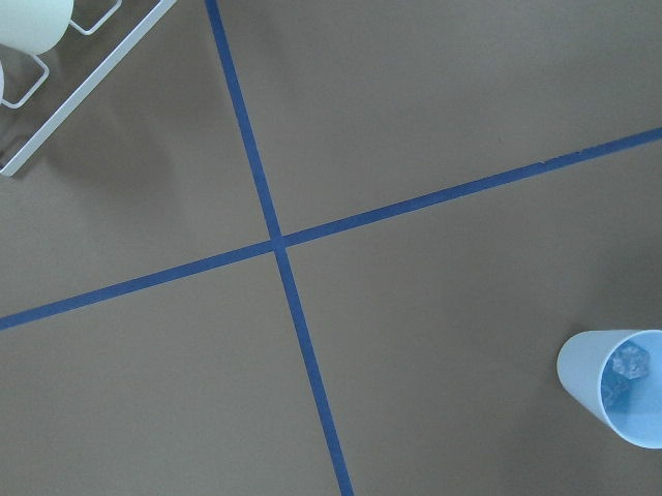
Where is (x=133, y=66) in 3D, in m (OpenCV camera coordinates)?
(-0.171, -0.160, 0.416)

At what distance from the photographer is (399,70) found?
415 millimetres

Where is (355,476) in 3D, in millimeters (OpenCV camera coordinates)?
(20, 187, 397)

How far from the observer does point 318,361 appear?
402mm

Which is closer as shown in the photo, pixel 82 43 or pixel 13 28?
pixel 13 28

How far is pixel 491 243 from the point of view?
40.6 centimetres

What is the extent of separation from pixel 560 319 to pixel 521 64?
0.724 feet

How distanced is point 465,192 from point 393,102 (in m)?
0.099

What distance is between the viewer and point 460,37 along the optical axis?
0.416m

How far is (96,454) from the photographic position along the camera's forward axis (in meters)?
0.399

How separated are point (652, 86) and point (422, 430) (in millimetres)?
354

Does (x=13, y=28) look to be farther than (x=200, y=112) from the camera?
No

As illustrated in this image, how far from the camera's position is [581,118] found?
0.411 meters

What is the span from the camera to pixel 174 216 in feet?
1.342

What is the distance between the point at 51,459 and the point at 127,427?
0.070 meters

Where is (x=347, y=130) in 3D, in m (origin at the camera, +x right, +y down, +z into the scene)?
(0.013, -0.103, 0.412)

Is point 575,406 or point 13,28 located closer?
point 13,28

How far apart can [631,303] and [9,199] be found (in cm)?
53.5

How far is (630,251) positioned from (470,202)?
5.55 inches

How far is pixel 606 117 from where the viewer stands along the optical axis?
1.350 ft

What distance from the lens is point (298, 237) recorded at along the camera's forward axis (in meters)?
0.408
